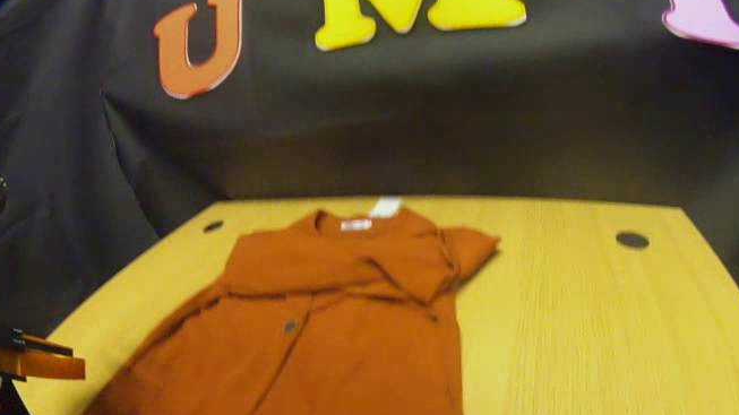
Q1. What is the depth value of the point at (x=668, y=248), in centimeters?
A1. 41.7 cm.

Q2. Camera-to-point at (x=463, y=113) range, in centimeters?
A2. 59.2 cm.

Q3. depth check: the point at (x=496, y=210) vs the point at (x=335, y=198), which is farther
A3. The point at (x=335, y=198).

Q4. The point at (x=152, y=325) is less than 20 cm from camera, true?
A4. No.

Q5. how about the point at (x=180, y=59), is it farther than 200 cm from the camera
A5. No.

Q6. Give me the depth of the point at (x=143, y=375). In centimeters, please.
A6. 32.3 cm.

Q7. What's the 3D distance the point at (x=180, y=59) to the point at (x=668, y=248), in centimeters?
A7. 109.6 cm.

